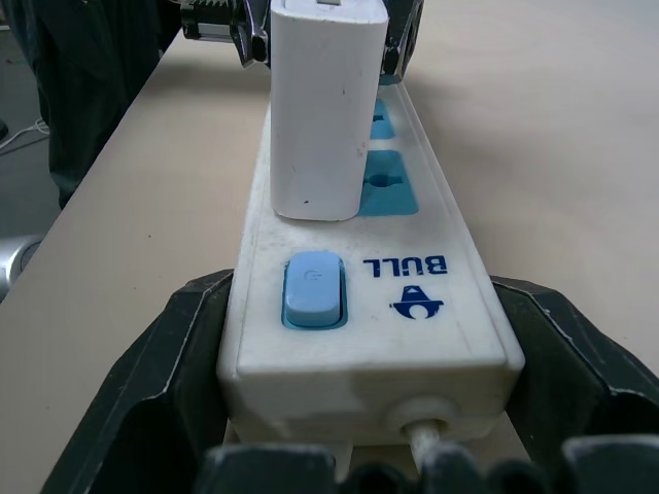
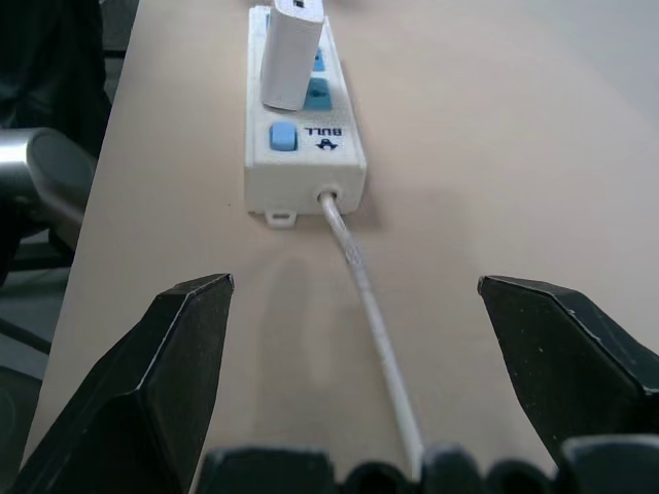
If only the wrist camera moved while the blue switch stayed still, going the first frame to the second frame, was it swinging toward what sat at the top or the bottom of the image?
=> The bottom.
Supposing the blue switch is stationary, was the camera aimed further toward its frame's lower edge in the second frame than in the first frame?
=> Yes.
